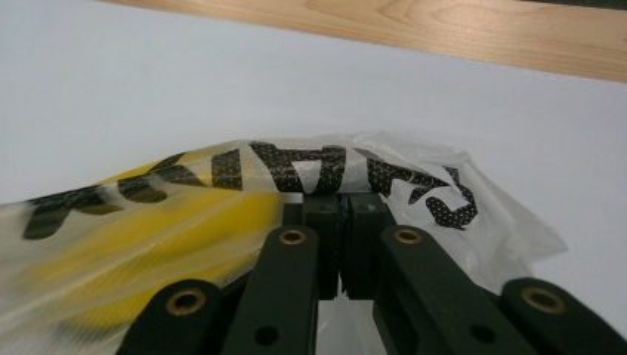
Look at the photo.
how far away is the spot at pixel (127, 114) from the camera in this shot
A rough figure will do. Roughly 16 centimeters
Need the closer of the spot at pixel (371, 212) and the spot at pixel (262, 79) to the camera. The spot at pixel (371, 212)
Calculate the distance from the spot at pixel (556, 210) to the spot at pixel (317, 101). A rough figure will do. Roughly 10 centimeters
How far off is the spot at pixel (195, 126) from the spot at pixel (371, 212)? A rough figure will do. Roughly 10 centimeters
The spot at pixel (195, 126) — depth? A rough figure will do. Roughly 15 centimeters
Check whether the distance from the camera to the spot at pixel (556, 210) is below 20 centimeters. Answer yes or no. Yes
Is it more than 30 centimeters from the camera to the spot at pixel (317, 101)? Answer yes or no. No
